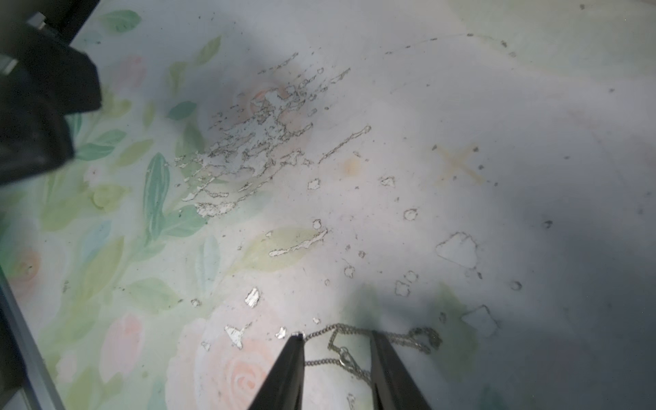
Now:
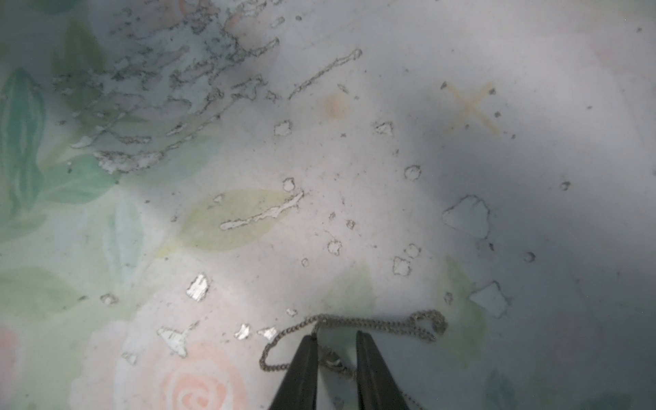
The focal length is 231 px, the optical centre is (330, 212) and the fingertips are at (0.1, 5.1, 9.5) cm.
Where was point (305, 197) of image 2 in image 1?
[328, 233]
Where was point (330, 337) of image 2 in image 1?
[345, 341]
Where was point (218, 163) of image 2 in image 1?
[270, 209]
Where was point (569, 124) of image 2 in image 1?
[547, 172]
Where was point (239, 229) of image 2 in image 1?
[281, 256]
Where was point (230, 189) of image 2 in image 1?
[276, 227]
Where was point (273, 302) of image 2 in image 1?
[303, 312]
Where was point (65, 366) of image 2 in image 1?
[166, 347]
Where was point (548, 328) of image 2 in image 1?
[537, 351]
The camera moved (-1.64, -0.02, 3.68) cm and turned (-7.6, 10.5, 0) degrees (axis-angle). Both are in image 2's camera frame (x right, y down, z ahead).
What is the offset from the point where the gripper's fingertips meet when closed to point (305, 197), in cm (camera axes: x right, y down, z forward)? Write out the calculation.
Same point in image 1: (328, 233)
Lens distortion: small
Without the rotation = (328, 233) rotated by (7.6, -10.5, 0) degrees = (285, 202)
Parallax in x = 285 - 305 = -20 px
Pixels from centre = 285 - 330 = -45 px
Depth = (focal length * move right - pixels from centre * move ahead) / parallax = (231 * (-1.64) - (-45) * 3.68) / (-20) = (-378.84 - (-165.6)) / (-20) = -213.24 / (-20) = 10.7 cm
Right of the camera = (x - centre x) * depth / focal length = (305 - 330) * 10.7 / 231 = -1.2 cm
Down from the camera = (y - centre y) * depth / focal length = (197 - 212) * 10.7 / 231 = -0.7 cm
Offset = (right, down, depth) - fingertips = (-1.2, -0.7, 10.7) - (0.1, 5.1, 9.5) = (-1.3, -5.8, 1.2) cm
Between the fingers? no
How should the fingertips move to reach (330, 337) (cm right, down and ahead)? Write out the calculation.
Same point in image 1: (345, 341)
Lens distortion: small
Without the rotation = (345, 341) rotated by (7.6, -10.5, 0) degrees = (303, 304)
Parallax in y = 304 - 337 = -33 px
Pixels from centre = 304 - 212 = 92 px
Depth = (focal length * move down - pixels from centre * move ahead) / parallax = (231 * (-0.02) - 92 * 3.68) / (-33) = (-4.62 - 338.56) / (-33) = -343.18 / (-33) = 10.4 cm
Right of the camera ≈ 0.0 cm
Down from the camera ≈ 5.2 cm
Offset = (right, down, depth) - fingertips = (0.0, 5.2, 10.4) - (0.1, 5.1, 9.5) = (-0.1, 0.1, 0.9) cm
Between the fingers? maybe
